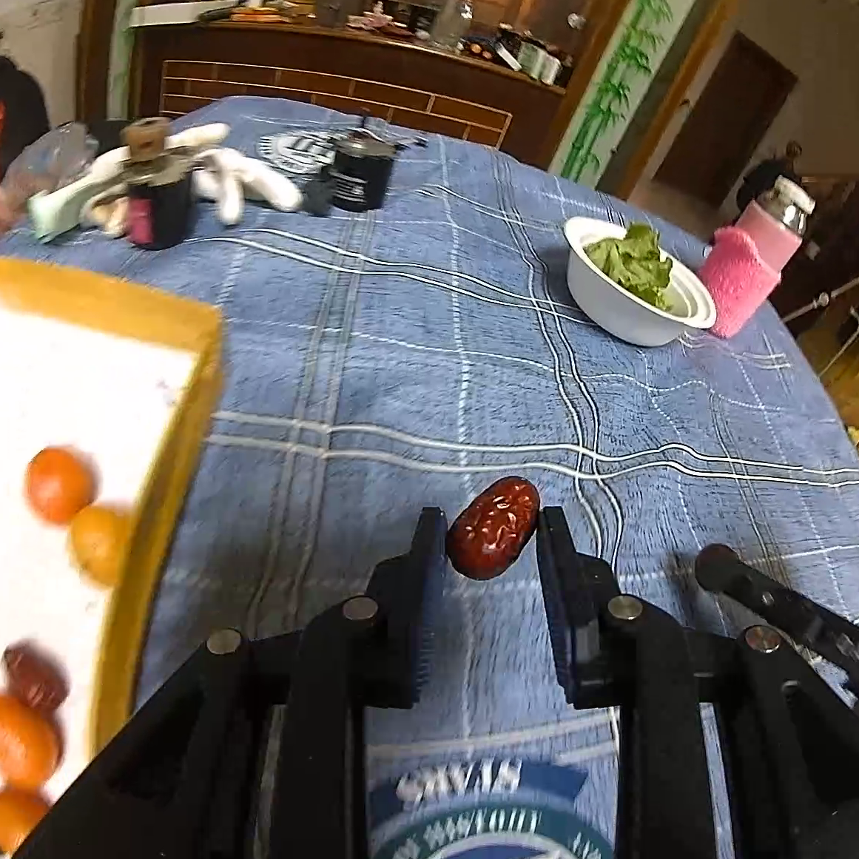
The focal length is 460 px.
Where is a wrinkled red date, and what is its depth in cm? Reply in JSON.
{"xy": [495, 527], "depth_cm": 13.5}
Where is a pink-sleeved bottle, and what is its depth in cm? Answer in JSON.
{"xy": [754, 260], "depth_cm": 37.7}
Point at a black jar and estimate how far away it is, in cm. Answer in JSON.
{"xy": [362, 174], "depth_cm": 33.6}
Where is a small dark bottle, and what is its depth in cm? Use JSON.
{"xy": [158, 200], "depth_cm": 22.1}
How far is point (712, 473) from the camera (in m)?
0.299
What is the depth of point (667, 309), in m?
0.380
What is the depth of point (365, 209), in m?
0.355
